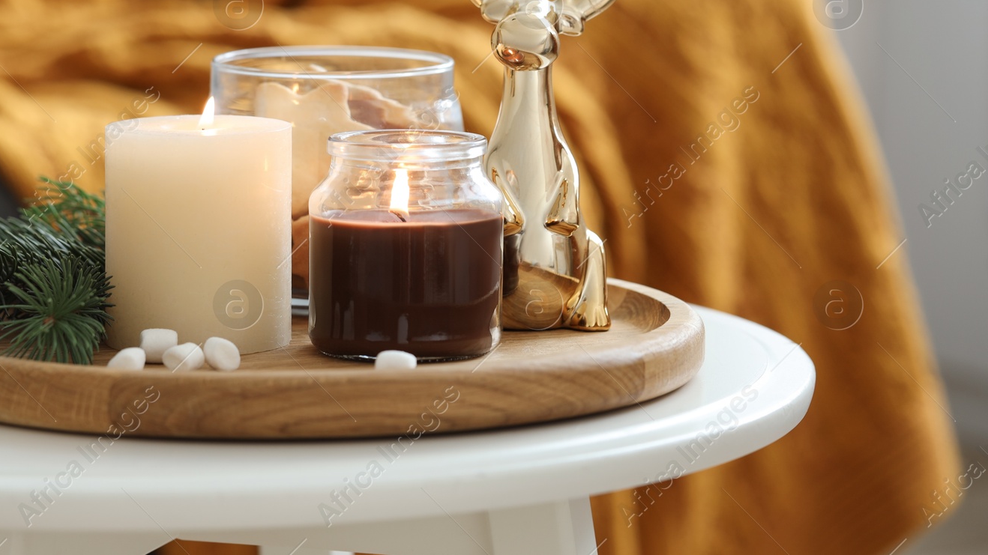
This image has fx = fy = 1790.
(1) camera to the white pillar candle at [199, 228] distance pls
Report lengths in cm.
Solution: Roughly 67.6 centimeters from the viewpoint.
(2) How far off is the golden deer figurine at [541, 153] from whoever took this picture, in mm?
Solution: Depth: 743 millimeters.
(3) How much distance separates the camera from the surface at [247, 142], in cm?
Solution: The depth is 68.1 centimeters.
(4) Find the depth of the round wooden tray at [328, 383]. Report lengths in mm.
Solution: Depth: 608 millimeters.
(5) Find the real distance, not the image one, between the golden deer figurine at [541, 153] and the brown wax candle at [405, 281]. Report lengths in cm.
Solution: 11.4 centimeters
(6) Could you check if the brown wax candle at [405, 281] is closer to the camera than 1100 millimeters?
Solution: yes
